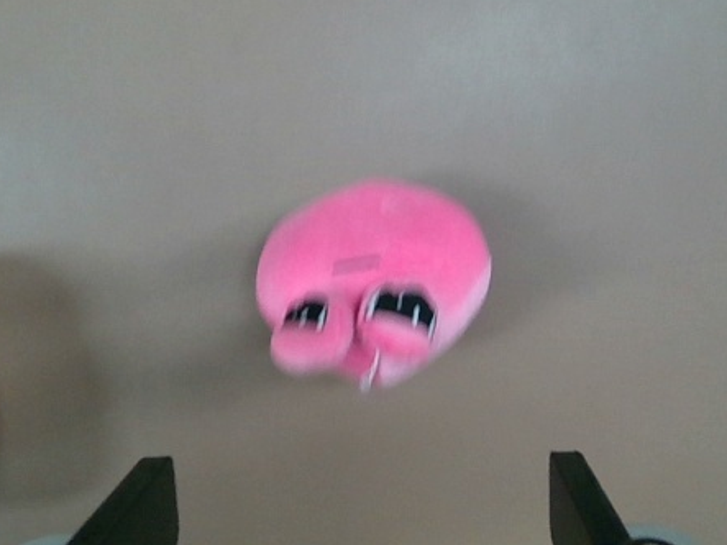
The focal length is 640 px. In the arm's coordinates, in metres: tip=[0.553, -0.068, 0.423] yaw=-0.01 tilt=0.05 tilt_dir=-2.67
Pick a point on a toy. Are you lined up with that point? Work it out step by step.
Toy: pixel (373, 271)
Where the gripper would land: (406, 258)
Error right in the image ≈ -0.023 m
Error up in the image ≈ -0.007 m
Image right, in the arm's axes = (cos(yaw), sin(yaw)) = (cos(-0.01), sin(-0.01)) = (1.000, -0.010)
Image up, in the arm's axes = (-sin(yaw), cos(yaw)) = (0.010, 1.000)
Move = error right × image right + error up × image up = -0.023 × (1.000, -0.010) + (-0.007) × (0.010, 1.000) = (-0.023, -0.007) m
Target = tip + move = (0.553, -0.068) + (-0.023, -0.007) = (0.530, -0.075) m
Length of the move = √((-0.023)² + (-0.007)²) = 0.024 m
Lined up (within 0.02 m)? 0.024 ≥ 0.02, so no
